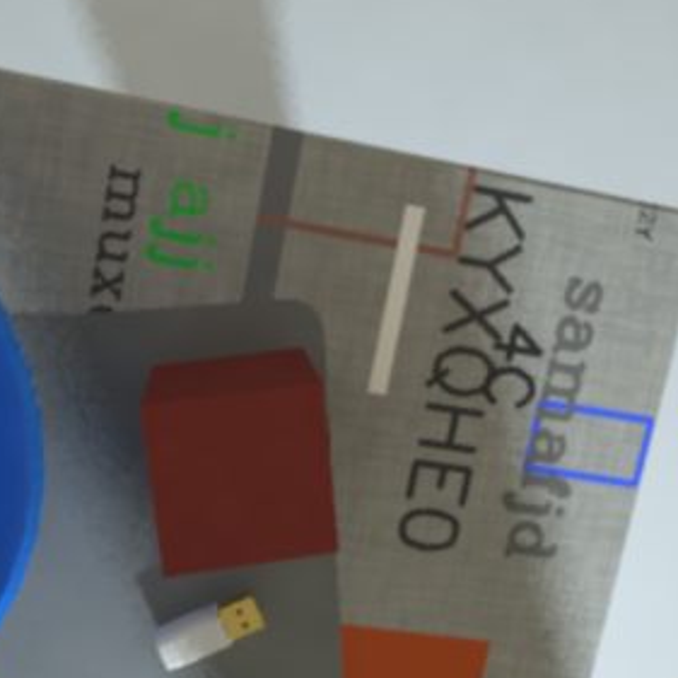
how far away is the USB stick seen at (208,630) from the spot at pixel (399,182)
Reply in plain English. A string stretched from the spot at pixel (399,182) to the USB stick seen at (208,630) would measure 157 millimeters.
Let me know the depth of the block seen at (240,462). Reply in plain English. The distance between the lens and the block seen at (240,462) is 222 millimeters.
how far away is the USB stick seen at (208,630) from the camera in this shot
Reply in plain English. The USB stick seen at (208,630) sits 270 millimeters from the camera.
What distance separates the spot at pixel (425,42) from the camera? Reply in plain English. In this image, the depth of the spot at pixel (425,42) is roughly 1138 millimeters.
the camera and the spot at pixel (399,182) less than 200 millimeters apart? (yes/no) no
